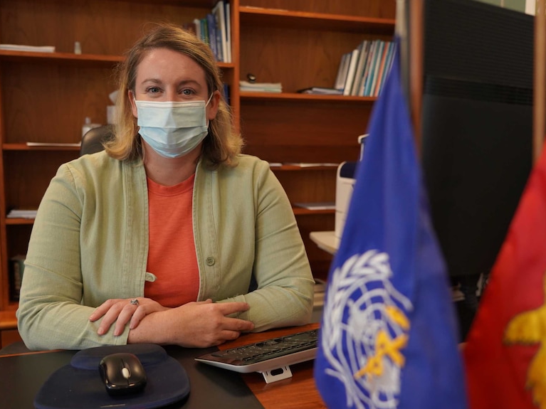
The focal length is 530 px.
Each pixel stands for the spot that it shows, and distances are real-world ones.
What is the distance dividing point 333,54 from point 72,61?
1.45m

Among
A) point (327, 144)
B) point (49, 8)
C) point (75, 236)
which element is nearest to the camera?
point (75, 236)

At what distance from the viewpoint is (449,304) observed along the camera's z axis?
442mm

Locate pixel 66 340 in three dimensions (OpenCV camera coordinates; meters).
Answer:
(-0.42, 0.28, 1.10)

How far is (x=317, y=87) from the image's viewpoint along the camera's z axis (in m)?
3.03

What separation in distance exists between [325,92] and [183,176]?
1598mm

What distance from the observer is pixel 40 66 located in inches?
107

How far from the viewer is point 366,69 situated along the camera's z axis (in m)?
2.96

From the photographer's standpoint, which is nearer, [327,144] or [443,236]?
[443,236]

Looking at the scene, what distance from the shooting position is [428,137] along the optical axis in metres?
0.57

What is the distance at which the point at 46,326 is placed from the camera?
1142 mm

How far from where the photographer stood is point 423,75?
57 cm

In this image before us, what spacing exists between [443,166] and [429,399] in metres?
0.26

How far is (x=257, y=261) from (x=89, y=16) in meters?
1.92

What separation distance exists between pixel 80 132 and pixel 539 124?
2.67 m

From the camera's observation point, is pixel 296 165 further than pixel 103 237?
Yes

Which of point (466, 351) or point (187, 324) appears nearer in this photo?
point (466, 351)

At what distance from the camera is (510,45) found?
0.65 metres

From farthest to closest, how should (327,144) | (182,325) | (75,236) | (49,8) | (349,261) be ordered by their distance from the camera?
1. (327,144)
2. (49,8)
3. (75,236)
4. (182,325)
5. (349,261)

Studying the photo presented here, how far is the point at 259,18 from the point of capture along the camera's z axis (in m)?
2.79

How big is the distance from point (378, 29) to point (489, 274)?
2678 millimetres

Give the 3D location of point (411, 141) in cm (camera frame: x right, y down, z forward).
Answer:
(13, -6, 49)

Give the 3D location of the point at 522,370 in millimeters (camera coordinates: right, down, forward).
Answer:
(236, 158, 498)
